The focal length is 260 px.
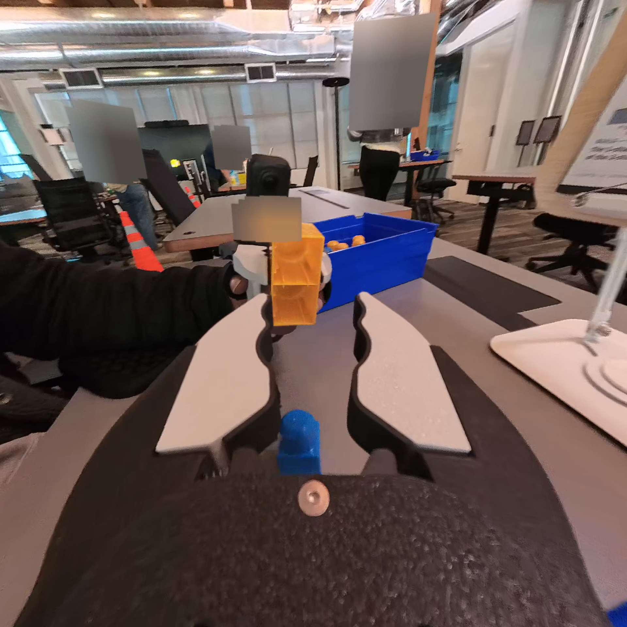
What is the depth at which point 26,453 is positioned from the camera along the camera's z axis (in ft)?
0.860

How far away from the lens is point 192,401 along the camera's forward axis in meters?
0.072

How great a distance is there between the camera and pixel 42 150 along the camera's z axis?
497.4 cm

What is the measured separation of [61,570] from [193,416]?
3.1 cm

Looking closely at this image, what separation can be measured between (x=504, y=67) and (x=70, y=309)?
6054 millimetres

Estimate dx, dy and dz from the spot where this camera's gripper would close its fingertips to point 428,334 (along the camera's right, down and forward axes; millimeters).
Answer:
(159, 37, 221)

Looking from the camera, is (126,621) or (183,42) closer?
(126,621)

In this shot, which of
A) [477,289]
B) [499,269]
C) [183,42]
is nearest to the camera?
[477,289]

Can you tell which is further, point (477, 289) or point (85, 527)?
point (477, 289)

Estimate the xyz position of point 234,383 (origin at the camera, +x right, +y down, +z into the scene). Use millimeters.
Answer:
(-23, 21, 78)

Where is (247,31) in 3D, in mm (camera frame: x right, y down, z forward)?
(-1032, -4395, 4105)

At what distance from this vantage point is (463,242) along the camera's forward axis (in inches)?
117.71

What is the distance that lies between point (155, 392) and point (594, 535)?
27.0 cm

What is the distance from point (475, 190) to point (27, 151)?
745.0cm

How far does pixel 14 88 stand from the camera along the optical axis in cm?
465.6

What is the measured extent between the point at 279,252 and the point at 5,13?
6239 millimetres

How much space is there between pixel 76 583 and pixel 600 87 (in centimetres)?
46.8

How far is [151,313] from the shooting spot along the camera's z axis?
342mm

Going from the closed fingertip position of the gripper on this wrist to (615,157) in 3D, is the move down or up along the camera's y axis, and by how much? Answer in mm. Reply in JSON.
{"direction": "up", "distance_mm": 133}

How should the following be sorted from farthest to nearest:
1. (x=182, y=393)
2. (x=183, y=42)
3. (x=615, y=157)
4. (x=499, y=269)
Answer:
(x=183, y=42) → (x=499, y=269) → (x=615, y=157) → (x=182, y=393)

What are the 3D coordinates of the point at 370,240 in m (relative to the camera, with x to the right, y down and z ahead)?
(0.139, -0.178, 0.637)

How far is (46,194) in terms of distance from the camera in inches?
97.38

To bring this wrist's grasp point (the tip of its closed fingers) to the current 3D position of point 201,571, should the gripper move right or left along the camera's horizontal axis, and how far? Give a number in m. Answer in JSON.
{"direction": "left", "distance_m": 0.018}

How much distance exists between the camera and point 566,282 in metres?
1.952

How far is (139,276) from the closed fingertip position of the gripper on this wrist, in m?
0.312

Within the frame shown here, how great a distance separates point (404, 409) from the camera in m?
0.071

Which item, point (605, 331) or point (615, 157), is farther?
point (605, 331)
